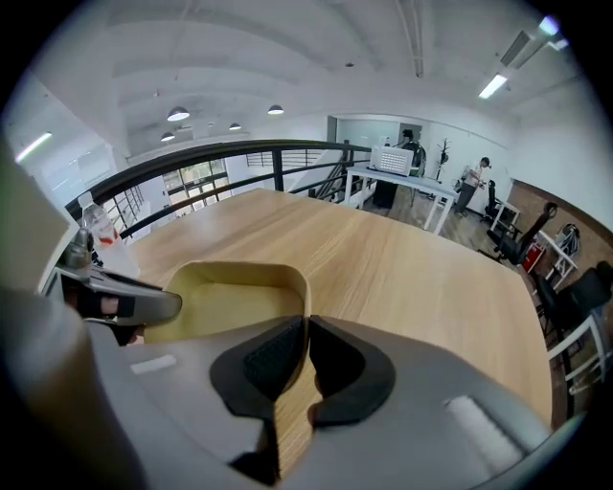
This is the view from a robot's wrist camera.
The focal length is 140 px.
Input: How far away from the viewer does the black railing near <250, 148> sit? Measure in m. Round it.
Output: The camera is 0.68 metres from the black railing near <250, 148>.
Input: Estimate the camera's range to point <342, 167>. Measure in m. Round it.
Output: I'd estimate 4.06 metres.
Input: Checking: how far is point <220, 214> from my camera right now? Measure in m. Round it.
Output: Approximately 0.48 metres.
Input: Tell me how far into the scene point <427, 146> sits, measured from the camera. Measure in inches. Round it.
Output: 100 inches from the camera.
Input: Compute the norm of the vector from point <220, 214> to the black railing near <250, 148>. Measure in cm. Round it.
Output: It's about 47 centimetres.
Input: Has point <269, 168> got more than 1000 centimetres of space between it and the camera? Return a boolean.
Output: false
